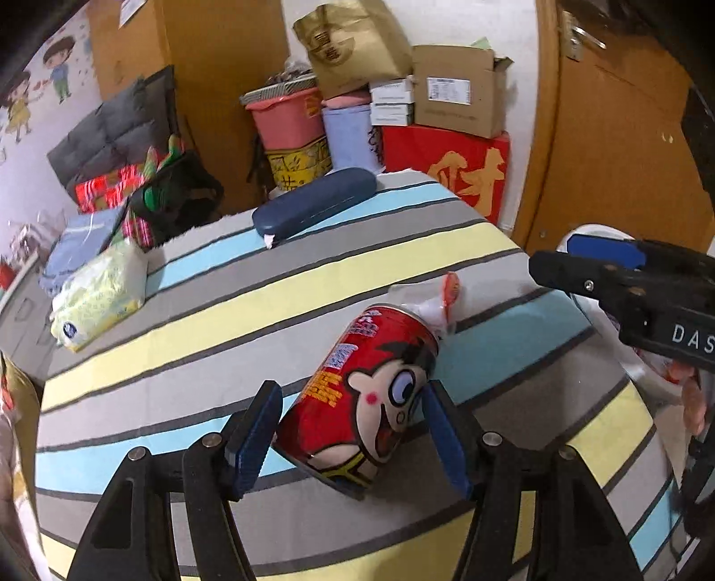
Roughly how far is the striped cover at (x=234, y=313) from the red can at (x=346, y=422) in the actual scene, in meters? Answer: about 0.144 meters
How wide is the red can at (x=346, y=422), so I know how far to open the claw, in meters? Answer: about 0.046 meters
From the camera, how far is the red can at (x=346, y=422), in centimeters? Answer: about 10.0 centimeters
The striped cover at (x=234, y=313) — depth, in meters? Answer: about 0.203 meters
